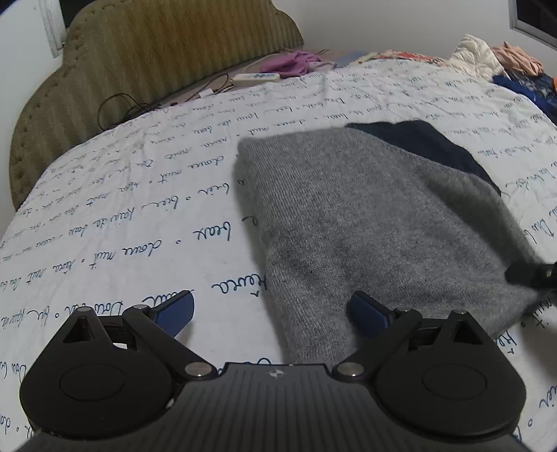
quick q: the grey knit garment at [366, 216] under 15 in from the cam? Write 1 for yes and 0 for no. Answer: 1
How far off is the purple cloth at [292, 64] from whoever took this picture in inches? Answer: The depth is 32 in.
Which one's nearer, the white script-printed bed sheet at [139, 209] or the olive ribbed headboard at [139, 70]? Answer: I'd say the white script-printed bed sheet.
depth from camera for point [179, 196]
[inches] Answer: Looks like 11 in.
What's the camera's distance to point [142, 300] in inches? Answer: It's about 7 in away.
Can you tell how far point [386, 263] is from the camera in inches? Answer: Roughly 6 in.
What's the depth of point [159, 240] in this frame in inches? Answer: I'd say 9 in.
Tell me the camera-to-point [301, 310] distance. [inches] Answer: Somewhere near 5 in.
